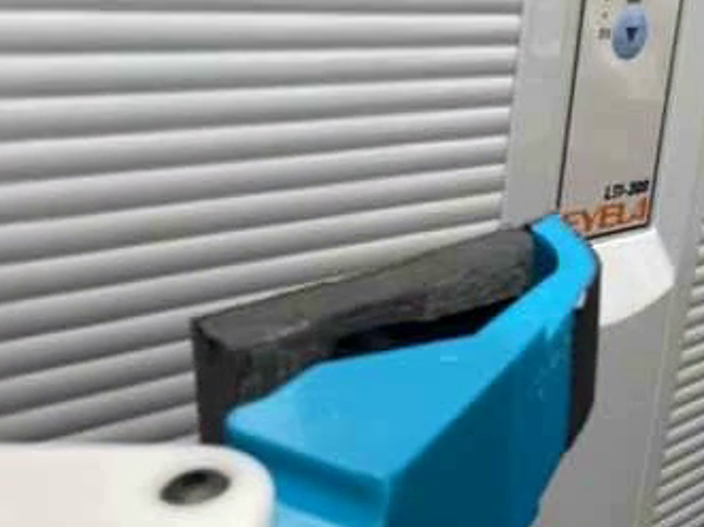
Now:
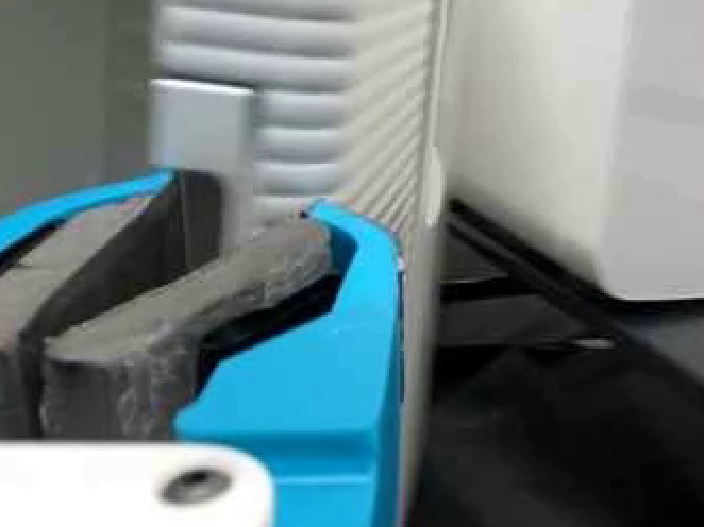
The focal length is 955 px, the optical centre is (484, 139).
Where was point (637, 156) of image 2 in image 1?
out of view
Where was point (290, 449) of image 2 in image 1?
on the gripper
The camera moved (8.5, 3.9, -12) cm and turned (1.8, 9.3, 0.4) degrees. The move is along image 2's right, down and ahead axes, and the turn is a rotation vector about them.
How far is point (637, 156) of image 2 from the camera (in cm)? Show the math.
Same point in image 1: out of view, so can't triangulate
Estimated depth ≈ 40.1 cm
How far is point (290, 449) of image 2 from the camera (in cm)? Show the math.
Same point in image 1: it moves with the camera, so can't triangulate
Estimated depth ≈ 8.6 cm
